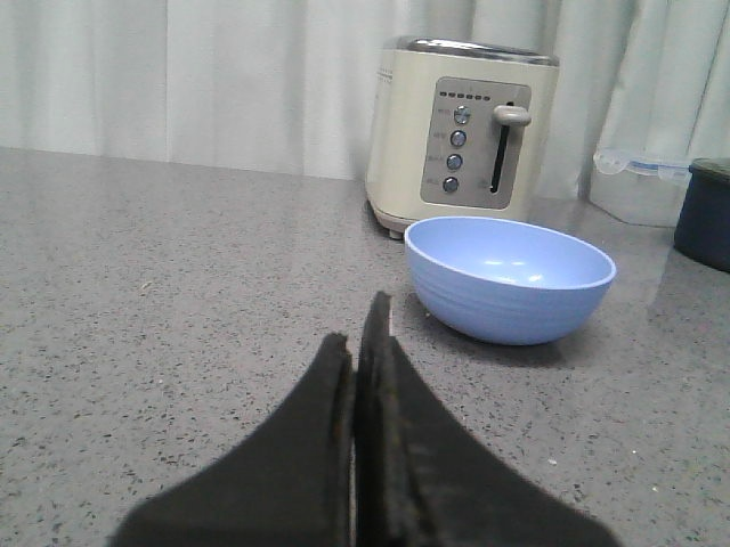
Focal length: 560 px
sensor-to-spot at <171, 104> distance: 72.3 centimetres
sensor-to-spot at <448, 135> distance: 49.1 centimetres
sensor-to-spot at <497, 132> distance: 49.2 centimetres
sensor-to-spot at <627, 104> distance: 72.0 centimetres
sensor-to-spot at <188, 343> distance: 32.5 centimetres
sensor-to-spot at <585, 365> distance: 34.8 centimetres
